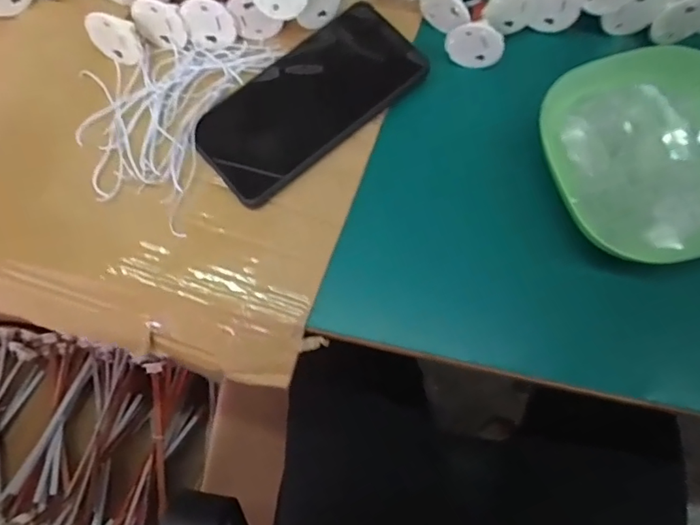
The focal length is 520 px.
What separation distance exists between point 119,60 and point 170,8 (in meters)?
0.055

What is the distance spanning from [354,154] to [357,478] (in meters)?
0.354

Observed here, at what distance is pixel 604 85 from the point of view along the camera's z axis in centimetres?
33.6

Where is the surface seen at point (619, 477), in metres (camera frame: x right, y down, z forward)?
(0.287, 0.229, 0.536)

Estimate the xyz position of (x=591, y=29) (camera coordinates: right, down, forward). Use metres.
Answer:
(0.180, -0.174, 0.376)

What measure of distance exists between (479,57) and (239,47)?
0.174m

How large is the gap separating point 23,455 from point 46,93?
86.7cm

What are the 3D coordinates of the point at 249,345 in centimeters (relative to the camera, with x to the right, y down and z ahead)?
(-6.5, 5.3, 33.5)

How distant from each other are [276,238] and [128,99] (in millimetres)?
150

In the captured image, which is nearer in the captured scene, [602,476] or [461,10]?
[461,10]

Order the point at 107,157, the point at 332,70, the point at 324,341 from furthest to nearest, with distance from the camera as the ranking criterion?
the point at 332,70 > the point at 107,157 > the point at 324,341

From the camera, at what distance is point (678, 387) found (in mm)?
589

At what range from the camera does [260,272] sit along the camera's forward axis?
33.9 cm

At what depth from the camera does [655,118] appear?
0.337 metres

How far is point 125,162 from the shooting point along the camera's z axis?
1.174 feet

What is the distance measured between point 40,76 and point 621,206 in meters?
0.434

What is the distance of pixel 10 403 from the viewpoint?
102.0 cm

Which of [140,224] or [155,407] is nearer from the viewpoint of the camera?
[140,224]

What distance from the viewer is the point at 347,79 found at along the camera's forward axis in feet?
1.765

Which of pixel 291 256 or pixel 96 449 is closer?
pixel 291 256

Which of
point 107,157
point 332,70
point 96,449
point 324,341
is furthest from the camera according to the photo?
point 96,449

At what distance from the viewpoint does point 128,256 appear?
347 millimetres

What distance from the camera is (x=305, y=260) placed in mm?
341
